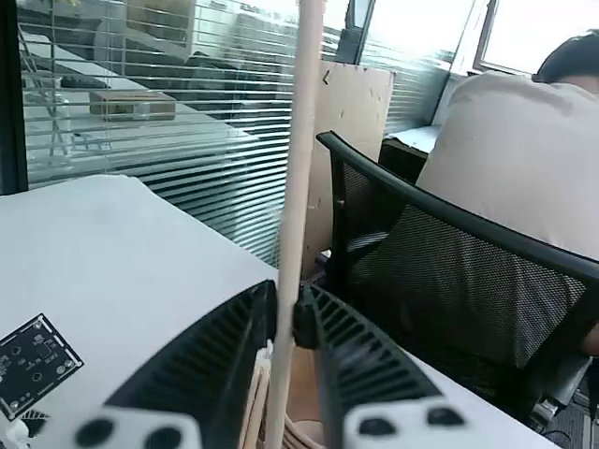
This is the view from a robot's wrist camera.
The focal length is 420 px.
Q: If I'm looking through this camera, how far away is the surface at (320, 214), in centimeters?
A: That's 130.1 cm.
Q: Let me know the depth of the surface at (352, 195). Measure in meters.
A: Approximately 0.753 m.
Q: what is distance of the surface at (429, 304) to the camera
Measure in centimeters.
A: Roughly 74.2 cm from the viewpoint.
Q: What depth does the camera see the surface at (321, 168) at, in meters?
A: Estimated at 1.225 m.
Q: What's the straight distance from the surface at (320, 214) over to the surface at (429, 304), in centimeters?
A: ~60.3 cm
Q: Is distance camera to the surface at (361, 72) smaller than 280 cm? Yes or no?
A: yes
